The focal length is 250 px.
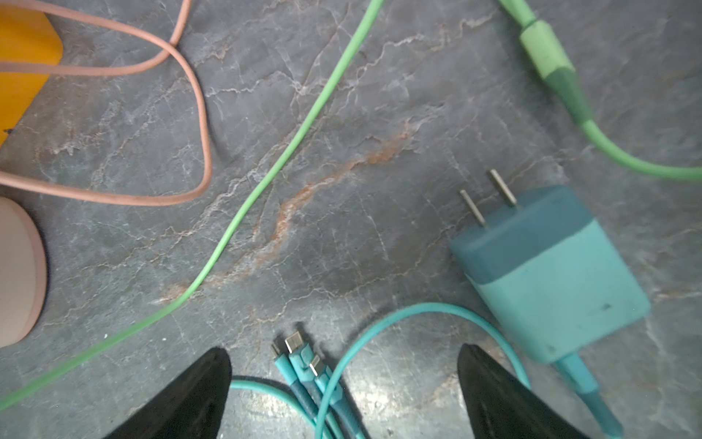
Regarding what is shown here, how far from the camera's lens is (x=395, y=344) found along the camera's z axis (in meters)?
0.12

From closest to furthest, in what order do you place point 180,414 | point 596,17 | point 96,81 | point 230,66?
point 180,414 → point 596,17 → point 230,66 → point 96,81

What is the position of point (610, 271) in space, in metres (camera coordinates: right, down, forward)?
(0.085, 0.016, 0.078)

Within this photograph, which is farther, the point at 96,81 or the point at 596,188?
the point at 96,81

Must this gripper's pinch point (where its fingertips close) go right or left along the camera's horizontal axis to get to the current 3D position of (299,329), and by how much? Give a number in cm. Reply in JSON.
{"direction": "left", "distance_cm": 2.2}

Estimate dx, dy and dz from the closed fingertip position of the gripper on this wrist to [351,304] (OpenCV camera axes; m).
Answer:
(0.005, -0.010, 0.028)

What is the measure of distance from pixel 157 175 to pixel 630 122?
23.2cm

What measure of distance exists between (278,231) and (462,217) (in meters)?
0.09

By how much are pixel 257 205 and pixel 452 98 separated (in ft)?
0.36

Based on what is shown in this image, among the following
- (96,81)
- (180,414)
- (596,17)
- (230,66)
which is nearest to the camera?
(180,414)

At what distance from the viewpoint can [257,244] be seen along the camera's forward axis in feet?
0.44

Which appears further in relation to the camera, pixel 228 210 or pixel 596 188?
pixel 228 210

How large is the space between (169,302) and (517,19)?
0.726 feet

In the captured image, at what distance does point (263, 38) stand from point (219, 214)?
9.3cm

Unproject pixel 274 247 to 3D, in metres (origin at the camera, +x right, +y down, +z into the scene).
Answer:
(-0.037, 0.015, 0.132)

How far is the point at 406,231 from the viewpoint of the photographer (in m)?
0.12

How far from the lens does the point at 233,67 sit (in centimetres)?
13.6

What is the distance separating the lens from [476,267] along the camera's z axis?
0.09 metres

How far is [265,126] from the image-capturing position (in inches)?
5.21

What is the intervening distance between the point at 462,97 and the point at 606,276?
3.22 inches

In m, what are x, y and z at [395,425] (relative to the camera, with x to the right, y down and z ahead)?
(0.025, 0.094, 0.118)

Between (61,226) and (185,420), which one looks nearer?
(185,420)

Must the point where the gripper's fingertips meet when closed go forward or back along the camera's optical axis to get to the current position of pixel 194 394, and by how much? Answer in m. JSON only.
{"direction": "back", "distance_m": 0.022}

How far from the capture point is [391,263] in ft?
0.39

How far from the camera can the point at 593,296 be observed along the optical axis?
0.260 feet

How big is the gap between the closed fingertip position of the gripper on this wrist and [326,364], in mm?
38

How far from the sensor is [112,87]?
0.16 m
